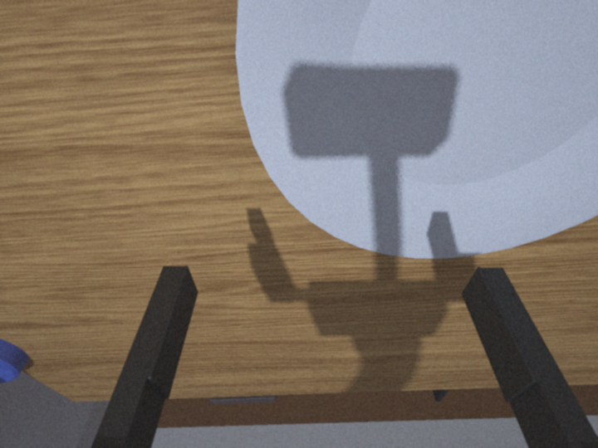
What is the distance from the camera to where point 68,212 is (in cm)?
20.9

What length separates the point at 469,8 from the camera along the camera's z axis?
5.08 inches

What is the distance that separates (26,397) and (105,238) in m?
2.749

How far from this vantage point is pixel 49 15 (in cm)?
13.3

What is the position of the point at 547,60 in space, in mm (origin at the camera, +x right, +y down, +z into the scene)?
(111, -73, 143)

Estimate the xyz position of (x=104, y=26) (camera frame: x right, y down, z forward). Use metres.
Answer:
(-0.083, -0.084, 0.136)

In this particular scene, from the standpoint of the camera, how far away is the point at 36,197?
200 millimetres

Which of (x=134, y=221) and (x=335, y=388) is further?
(x=335, y=388)

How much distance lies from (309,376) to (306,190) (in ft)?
1.012

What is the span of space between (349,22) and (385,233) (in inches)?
4.64

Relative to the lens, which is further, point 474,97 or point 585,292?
point 585,292

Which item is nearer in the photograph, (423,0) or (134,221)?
(423,0)

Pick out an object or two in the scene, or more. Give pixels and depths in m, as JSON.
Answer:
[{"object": "plate", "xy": [426, 118], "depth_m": 0.161}]

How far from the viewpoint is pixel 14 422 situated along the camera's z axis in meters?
2.000

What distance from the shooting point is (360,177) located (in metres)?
0.181

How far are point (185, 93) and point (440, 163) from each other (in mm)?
140

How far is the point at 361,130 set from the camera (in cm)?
16.6

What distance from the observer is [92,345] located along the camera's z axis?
1.116 ft
